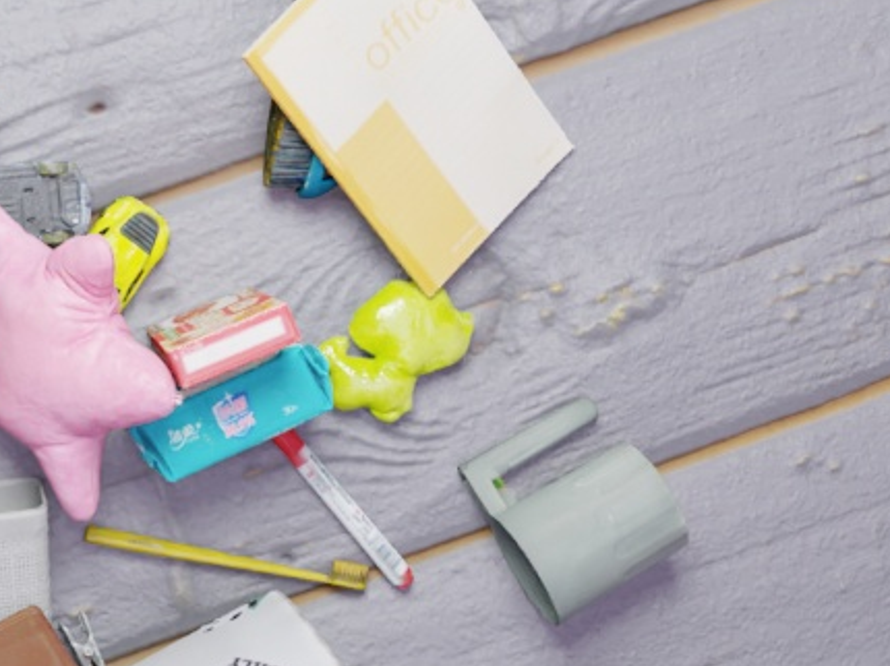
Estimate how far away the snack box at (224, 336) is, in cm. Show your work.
Edges: (165, 363), (290, 307)
True span: about 8.3 cm
Span in the image = sqrt((290 - 165)^2 + (363 - 307)^2) = 137 px
Focal length: about 1900 px
Depth = focal length * true span / span in the image = 1900 * 8.3 / 137 = 115.1 cm
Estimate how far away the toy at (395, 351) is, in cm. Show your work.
Edges: (447, 295), (335, 408)
True span: about 10.4 cm
Span in the image = sqrt((447 - 335)^2 + (408 - 295)^2) = 159 px
Depth = focal length * true span / span in the image = 1900 * 10.4 / 159 = 124.3 cm
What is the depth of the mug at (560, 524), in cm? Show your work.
Edges: (527, 425), (622, 583)
True span: about 12.1 cm
Span in the image = sqrt((622 - 527)^2 + (583 - 425)^2) = 184 px
Depth = focal length * true span / span in the image = 1900 * 12.1 / 184 = 124.9 cm
